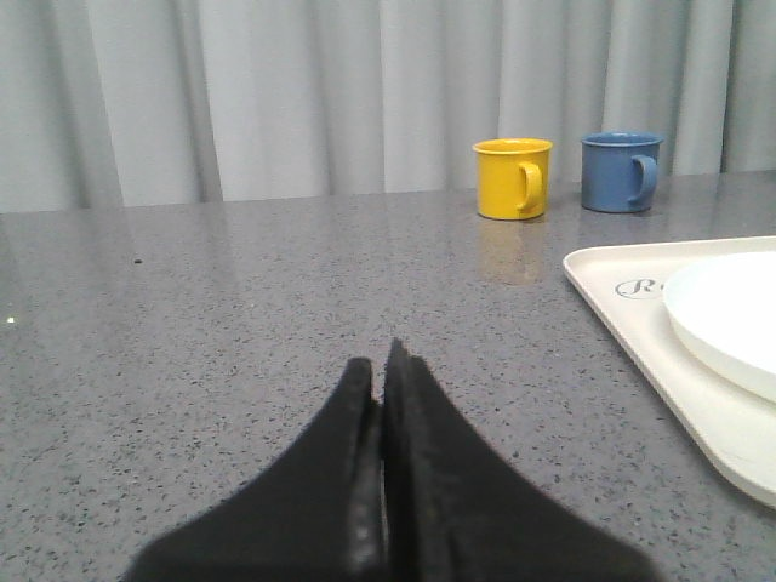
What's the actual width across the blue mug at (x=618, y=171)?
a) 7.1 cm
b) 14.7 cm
a
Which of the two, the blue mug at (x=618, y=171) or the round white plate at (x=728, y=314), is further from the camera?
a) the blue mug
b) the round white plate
a
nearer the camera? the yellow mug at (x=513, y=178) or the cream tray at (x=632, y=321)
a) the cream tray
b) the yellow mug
a
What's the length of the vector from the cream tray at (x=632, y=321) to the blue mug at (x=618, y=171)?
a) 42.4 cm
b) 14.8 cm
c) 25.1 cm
c
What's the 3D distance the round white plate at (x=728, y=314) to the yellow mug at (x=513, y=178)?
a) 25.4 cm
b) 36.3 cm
a
